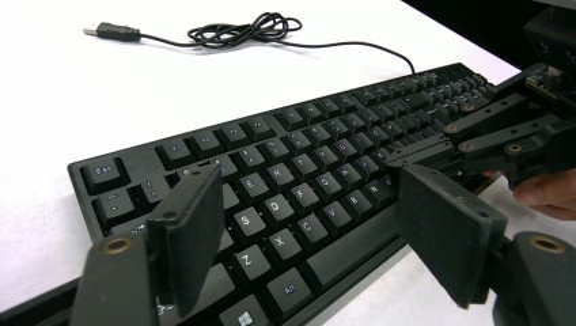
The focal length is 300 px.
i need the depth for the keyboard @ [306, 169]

18.6 cm, roughly.

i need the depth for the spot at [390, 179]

20.0 cm, roughly.

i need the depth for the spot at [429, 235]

8.5 cm, roughly.

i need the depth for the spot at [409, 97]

28.0 cm, roughly.

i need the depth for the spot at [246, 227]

15.0 cm, roughly.

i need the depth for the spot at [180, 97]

23.6 cm, roughly.

